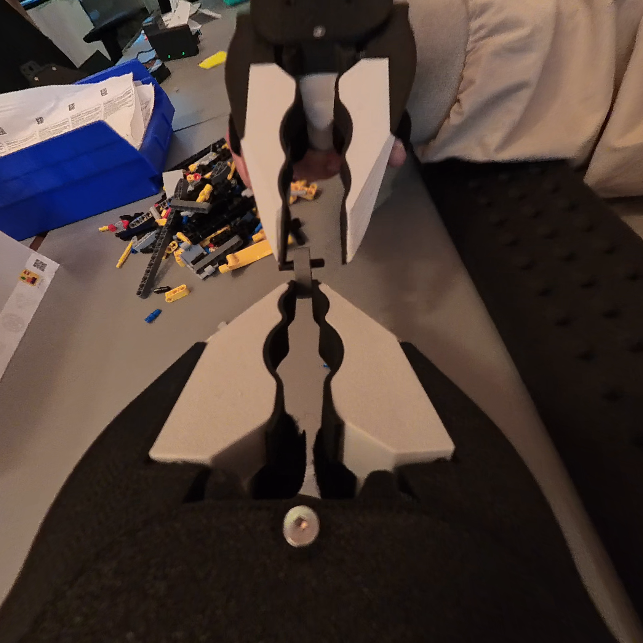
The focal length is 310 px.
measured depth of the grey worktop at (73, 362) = 27.8cm
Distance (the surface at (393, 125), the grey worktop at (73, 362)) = 32.6cm
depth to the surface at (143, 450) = 6.4cm
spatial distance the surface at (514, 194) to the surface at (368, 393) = 24.0cm
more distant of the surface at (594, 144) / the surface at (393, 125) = the surface at (594, 144)
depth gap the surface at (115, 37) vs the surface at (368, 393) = 102.6cm
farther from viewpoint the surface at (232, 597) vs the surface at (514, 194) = the surface at (514, 194)
